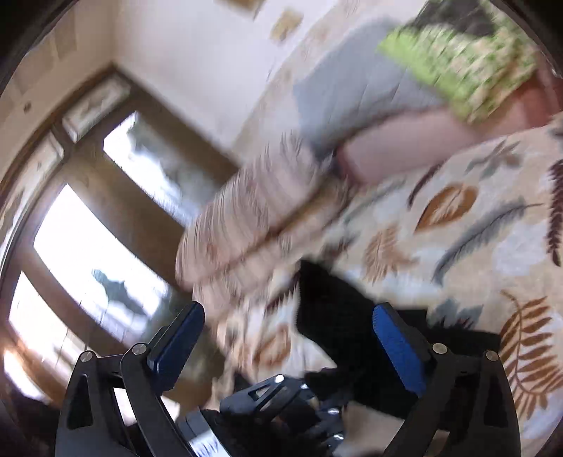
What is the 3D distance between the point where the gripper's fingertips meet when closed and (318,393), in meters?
0.080

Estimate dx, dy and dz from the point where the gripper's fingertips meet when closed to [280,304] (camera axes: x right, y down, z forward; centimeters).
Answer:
(-1.6, 13.9, 45.1)

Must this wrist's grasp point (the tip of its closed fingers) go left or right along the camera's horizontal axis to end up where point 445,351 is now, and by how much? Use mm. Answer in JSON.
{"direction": "right", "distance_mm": 62}

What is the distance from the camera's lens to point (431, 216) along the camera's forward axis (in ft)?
1.263

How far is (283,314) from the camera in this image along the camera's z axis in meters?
0.546

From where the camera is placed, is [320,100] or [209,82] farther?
[209,82]

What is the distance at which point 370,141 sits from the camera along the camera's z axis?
61.6 cm

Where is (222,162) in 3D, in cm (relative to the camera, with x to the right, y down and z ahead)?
(-48.3, -59.9, 152.3)

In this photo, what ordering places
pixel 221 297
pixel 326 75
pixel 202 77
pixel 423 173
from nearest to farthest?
1. pixel 423 173
2. pixel 326 75
3. pixel 221 297
4. pixel 202 77

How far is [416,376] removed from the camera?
0.059 metres

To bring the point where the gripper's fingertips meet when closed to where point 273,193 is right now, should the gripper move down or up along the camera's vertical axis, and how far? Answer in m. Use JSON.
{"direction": "up", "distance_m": 0.185}

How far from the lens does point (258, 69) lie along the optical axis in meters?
0.849

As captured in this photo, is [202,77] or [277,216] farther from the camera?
[202,77]

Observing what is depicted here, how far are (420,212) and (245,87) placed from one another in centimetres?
112.9

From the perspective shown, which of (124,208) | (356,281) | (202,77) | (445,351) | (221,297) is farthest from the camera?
(124,208)

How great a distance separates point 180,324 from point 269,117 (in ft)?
4.086

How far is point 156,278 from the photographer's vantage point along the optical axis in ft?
4.175

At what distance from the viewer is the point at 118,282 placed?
3.718 feet

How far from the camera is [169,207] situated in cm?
139.6

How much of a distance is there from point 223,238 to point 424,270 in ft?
2.156

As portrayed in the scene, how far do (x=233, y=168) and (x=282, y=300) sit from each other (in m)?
1.267

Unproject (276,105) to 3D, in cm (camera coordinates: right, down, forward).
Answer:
(-5.1, -72.1, 98.8)

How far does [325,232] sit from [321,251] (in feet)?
0.283

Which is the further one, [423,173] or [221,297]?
[221,297]

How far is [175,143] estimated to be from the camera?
138.7 cm

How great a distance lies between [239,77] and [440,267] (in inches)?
50.02

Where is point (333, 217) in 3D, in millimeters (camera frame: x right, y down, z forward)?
(155, -80, 704)
